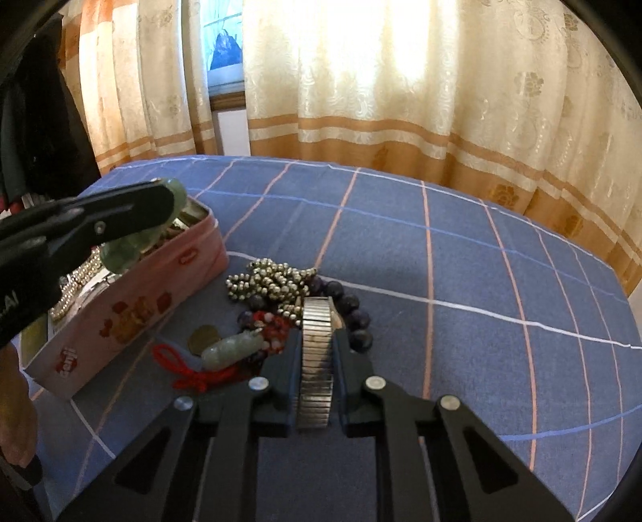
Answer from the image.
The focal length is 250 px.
Question: depth check: the spot at pixel [500, 278] vs the spot at pixel [163, 189], which is farther
Use a full sentence.
Answer: When the spot at pixel [500, 278] and the spot at pixel [163, 189] are compared by camera distance, the farther is the spot at pixel [500, 278].

Question: depth check: the spot at pixel [242, 230] vs the spot at pixel [335, 286], which is farther
Use a full sentence.
Answer: When the spot at pixel [242, 230] and the spot at pixel [335, 286] are compared by camera distance, the farther is the spot at pixel [242, 230].

Question: depth check: the spot at pixel [379, 360] vs the spot at pixel [303, 227], which is farther
Use a full sentence.
Answer: When the spot at pixel [379, 360] and the spot at pixel [303, 227] are compared by camera distance, the farther is the spot at pixel [303, 227].

Question: Let me know the depth of the spot at pixel [441, 222]. Round it. Use a full sentence.
Answer: The z-distance from the camera to the spot at pixel [441, 222] is 23 cm.

